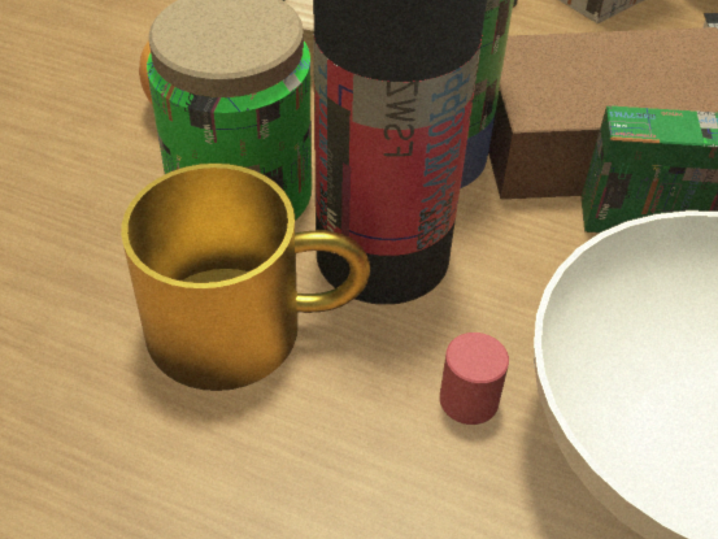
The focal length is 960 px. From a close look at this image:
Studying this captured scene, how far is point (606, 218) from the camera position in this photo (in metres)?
0.552

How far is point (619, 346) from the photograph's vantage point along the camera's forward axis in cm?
49.1

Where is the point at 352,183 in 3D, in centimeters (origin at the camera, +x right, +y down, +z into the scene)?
(-0.3, -4.1, 46.2)

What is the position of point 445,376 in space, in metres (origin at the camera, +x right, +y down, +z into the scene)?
(0.041, 0.051, 0.461)

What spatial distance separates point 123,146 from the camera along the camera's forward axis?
603mm

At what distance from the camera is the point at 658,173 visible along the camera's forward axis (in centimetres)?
52.4

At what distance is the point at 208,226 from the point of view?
19.88 inches

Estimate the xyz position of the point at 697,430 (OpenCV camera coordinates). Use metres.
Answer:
(0.162, 0.077, 0.472)

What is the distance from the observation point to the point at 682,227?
48.2 cm

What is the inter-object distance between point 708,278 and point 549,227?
0.099 m

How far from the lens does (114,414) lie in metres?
0.472

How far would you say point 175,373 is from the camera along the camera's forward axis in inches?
18.87

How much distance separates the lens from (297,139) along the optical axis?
51.3 centimetres
